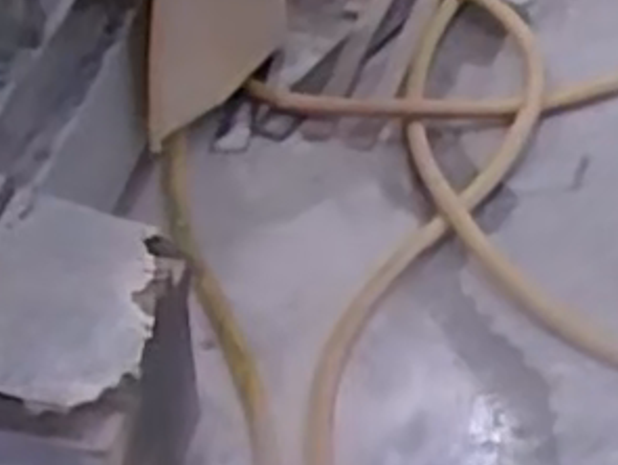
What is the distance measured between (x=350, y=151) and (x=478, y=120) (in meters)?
0.193

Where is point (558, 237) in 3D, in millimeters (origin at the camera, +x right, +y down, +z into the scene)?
(344, 7, 1995)

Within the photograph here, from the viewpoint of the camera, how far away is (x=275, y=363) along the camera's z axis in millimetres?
1786

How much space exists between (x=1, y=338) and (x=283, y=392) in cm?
50.2

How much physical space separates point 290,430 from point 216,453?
0.302 feet

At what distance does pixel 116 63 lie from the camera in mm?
1920

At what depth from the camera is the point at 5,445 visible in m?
1.332

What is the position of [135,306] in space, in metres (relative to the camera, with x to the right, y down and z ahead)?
(-0.169, 0.072, 1.394)

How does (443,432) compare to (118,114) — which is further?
(118,114)

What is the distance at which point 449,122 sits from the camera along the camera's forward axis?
2110 mm

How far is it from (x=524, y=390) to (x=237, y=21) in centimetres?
62.8

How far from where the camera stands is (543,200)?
203.3 cm

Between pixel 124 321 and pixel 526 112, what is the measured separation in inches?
36.99

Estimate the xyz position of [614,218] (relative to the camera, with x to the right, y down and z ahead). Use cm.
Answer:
(42.3, -1.9, 200.4)

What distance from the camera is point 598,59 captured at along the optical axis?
2.241m

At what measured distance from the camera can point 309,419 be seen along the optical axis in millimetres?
1721

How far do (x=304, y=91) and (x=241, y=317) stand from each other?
1.482 feet

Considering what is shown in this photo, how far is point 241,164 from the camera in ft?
7.019

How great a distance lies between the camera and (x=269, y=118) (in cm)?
216.2

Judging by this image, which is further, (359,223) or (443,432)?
(359,223)
